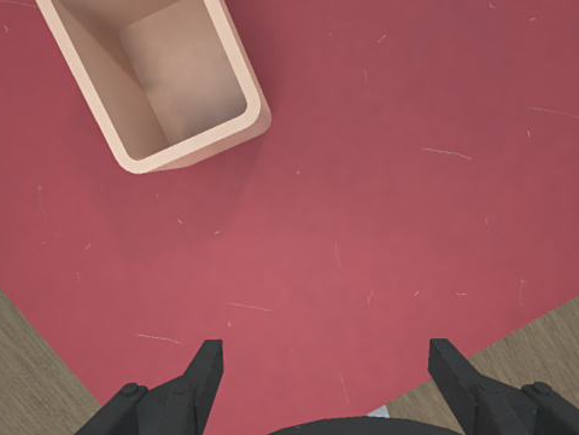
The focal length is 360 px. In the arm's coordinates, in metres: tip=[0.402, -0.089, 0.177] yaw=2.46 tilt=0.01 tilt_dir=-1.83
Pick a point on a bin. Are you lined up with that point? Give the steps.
Bin: pixel (161, 77)
Where the gripper would land: (311, 244)
Offset right in the image ≈ -0.112 m
Offset up in the image ≈ 0.130 m
Image right, in the arm's axes = (cos(yaw), sin(yaw)) = (cos(2.46), sin(2.46)) = (-0.777, 0.630)
Image up, in the arm's axes = (-sin(yaw), cos(yaw)) = (-0.630, -0.777)
Move = offset right × image right + offset up × image up = -0.112 × (-0.777, 0.630) + 0.130 × (-0.630, -0.777) = (0.005, -0.172) m
Target = tip + move = (0.402, -0.089) + (0.005, -0.172) = (0.407, -0.261) m
Length of the move = √(0.005² + (-0.172)²) = 0.172 m
Lined up (within 0.02 m)? 0.172 ≥ 0.02, so no
